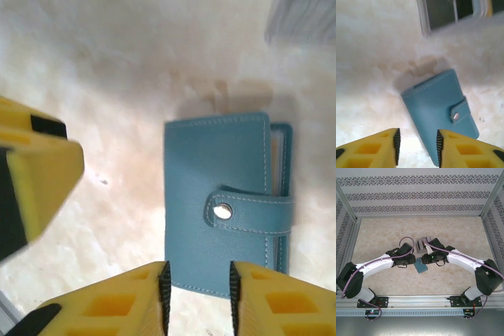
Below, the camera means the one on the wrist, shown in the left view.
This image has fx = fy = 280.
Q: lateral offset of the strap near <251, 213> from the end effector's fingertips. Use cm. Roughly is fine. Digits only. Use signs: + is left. -3
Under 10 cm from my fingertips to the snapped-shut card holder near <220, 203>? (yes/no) yes
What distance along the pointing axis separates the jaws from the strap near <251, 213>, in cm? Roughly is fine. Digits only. 5
